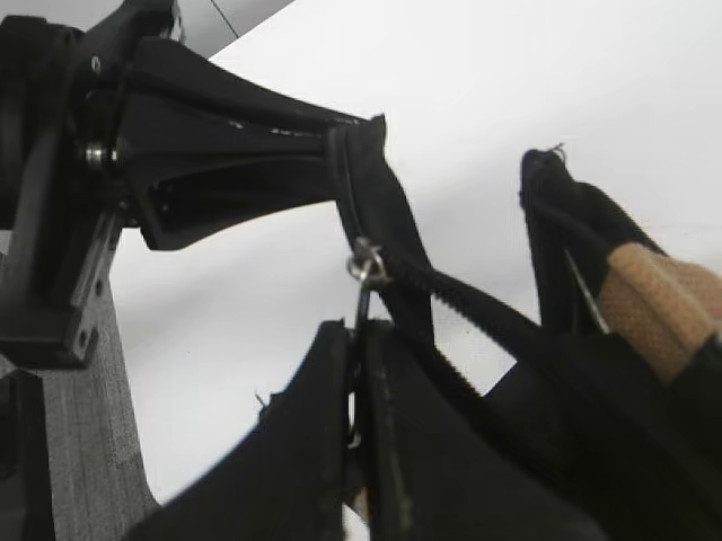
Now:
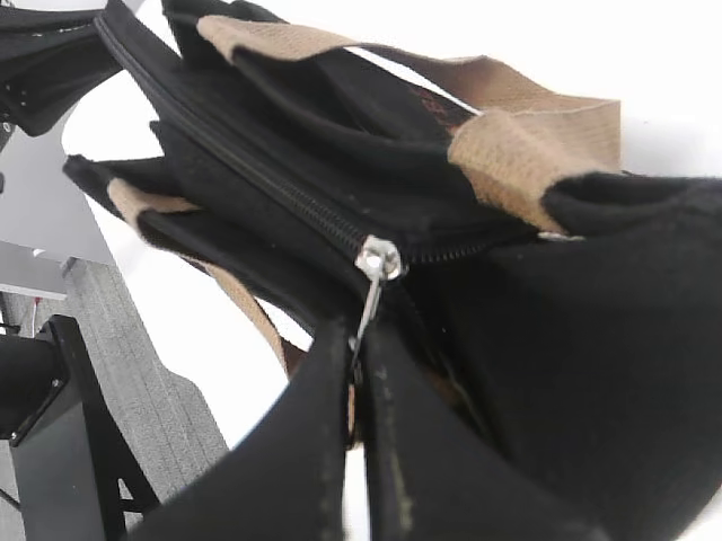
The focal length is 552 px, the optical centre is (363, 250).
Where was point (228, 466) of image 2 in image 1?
on the gripper
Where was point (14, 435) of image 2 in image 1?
out of view
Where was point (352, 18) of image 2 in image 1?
[524, 129]
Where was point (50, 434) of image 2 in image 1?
out of view
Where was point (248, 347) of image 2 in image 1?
hidden
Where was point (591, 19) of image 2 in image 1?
out of view
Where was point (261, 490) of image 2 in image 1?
on the gripper
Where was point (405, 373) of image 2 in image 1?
on the gripper
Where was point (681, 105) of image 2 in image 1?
out of view
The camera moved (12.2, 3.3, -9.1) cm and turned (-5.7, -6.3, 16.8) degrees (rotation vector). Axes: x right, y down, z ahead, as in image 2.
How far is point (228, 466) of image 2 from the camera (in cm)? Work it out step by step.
In image 1: it moves with the camera, so can't triangulate
Estimated depth ≈ 6.9 cm
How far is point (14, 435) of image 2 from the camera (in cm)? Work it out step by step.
In image 1: out of view, so can't triangulate
Estimated depth ≈ 57.4 cm
